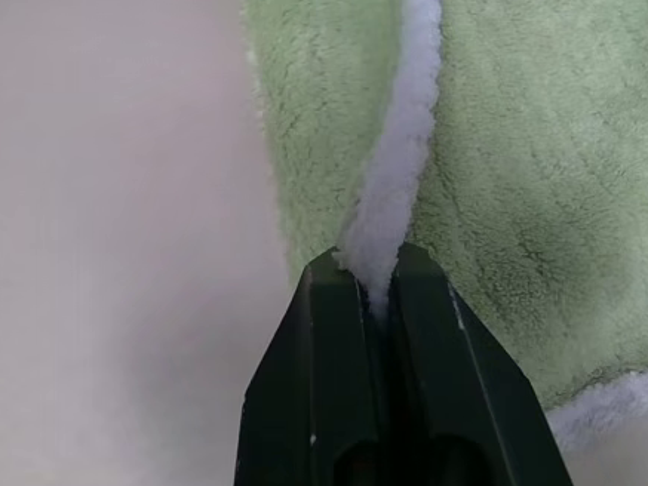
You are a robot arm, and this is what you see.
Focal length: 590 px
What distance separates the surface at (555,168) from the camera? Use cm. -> Somewhere near 11.9 cm.
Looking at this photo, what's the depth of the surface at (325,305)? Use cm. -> Roughly 7.2 cm from the viewpoint.
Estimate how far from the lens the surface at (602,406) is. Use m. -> Depth: 0.108 m.
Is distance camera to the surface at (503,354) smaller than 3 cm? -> No.
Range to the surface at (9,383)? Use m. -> Estimated at 0.106 m.
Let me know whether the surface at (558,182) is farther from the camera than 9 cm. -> Yes.
